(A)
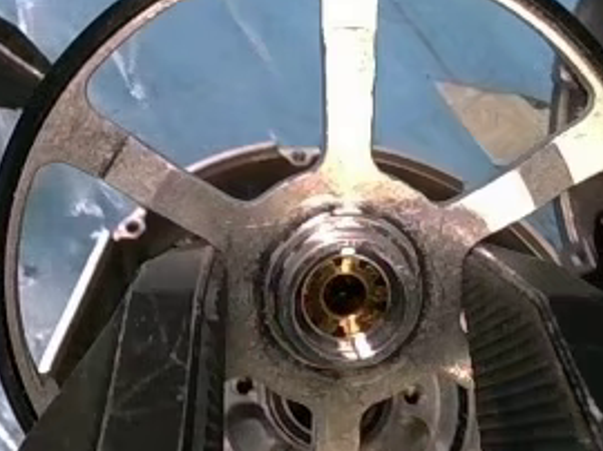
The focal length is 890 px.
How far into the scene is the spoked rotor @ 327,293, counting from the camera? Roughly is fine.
about 99 mm
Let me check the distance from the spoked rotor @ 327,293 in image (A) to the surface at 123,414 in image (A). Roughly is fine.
about 37 mm
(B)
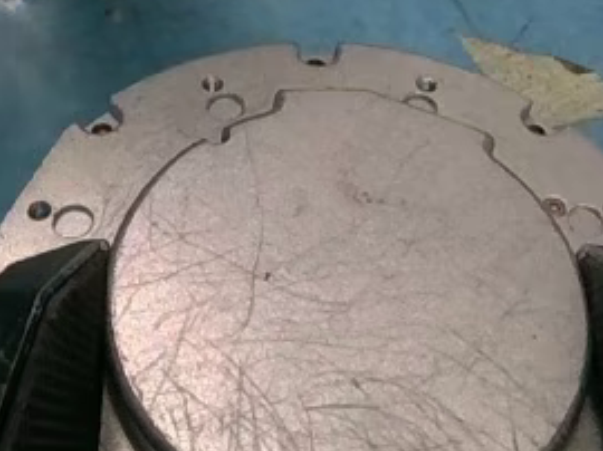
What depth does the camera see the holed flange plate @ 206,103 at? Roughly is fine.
about 121 mm
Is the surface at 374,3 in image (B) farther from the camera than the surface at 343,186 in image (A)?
yes
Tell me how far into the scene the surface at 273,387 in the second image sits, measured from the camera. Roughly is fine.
about 91 mm
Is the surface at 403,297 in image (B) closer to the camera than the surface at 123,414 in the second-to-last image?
no
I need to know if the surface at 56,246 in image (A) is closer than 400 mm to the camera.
yes
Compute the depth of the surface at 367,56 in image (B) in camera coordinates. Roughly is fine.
about 129 mm
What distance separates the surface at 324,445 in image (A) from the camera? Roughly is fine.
about 110 mm
